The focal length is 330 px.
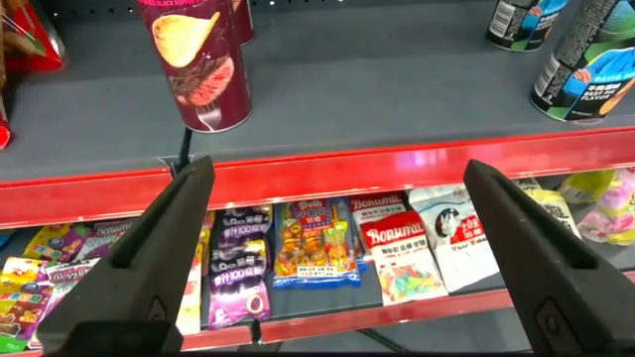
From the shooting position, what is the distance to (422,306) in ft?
2.002

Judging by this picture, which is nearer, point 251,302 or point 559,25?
point 559,25

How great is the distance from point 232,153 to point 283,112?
0.219 feet

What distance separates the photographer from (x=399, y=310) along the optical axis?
1.984 feet

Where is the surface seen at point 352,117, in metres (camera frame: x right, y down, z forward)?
(0.032, -0.061, 0.299)

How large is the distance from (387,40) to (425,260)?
0.411 metres

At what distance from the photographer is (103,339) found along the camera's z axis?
0.202 feet

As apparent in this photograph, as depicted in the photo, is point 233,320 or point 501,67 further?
point 233,320

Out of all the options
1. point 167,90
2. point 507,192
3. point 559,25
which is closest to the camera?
point 507,192

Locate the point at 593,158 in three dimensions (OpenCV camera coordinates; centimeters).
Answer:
(25.3, -2.4, 30.0)

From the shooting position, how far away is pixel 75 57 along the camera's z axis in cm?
38.0

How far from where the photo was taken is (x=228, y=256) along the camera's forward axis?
2.082ft

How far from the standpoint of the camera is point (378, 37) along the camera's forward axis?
1.346 ft

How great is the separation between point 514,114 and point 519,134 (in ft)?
0.082

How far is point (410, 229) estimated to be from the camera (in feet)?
2.112

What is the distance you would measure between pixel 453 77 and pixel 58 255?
76.2cm

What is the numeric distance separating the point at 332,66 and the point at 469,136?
0.165 m

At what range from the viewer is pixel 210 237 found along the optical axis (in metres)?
0.663

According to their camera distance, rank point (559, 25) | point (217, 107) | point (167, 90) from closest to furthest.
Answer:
point (217, 107) → point (167, 90) → point (559, 25)

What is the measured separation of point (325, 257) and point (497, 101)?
0.407m

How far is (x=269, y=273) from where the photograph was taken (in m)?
0.617

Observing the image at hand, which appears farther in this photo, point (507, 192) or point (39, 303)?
point (39, 303)

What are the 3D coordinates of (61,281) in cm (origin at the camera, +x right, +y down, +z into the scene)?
(-47.6, 18.0, 60.1)
